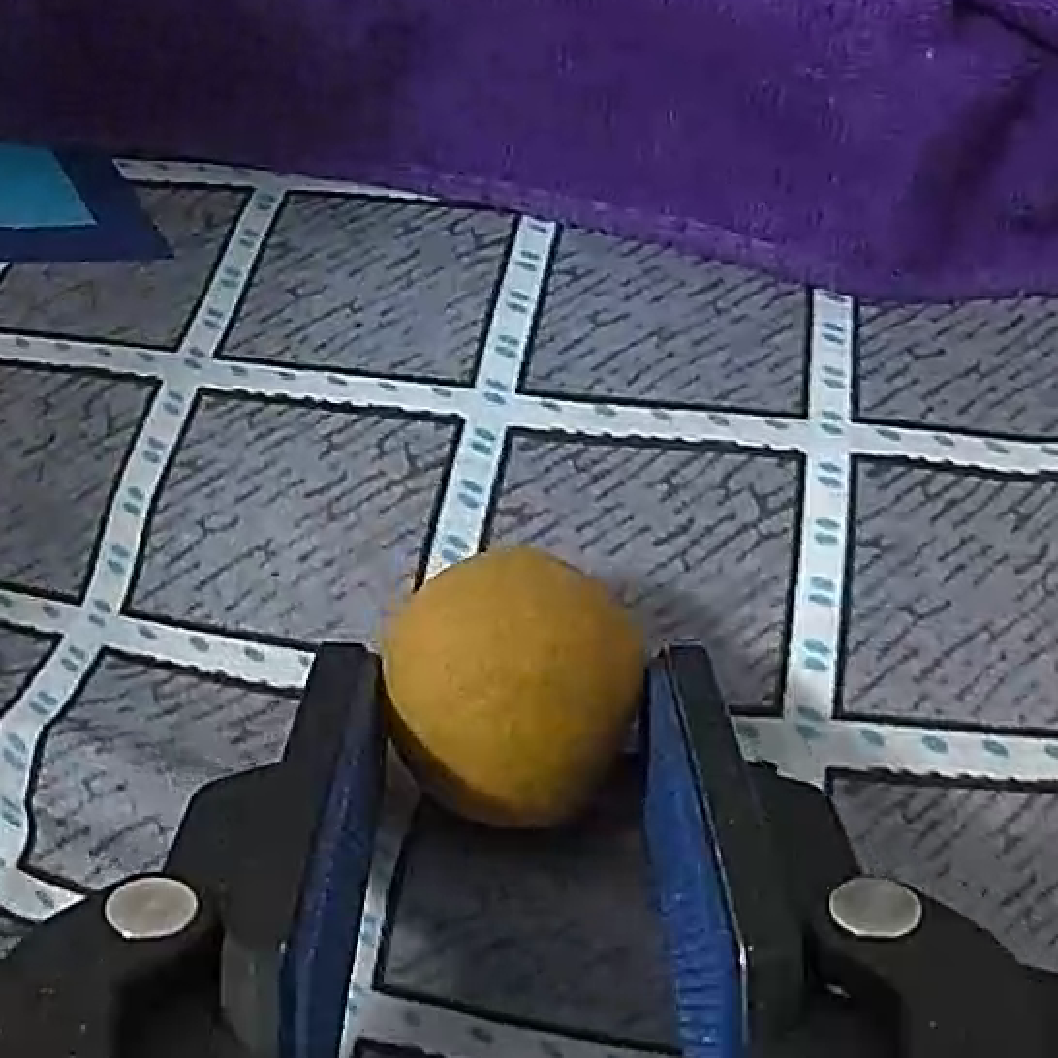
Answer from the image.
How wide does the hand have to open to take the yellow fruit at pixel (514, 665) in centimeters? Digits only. 2.6
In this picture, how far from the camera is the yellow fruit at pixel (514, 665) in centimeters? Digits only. 11.1
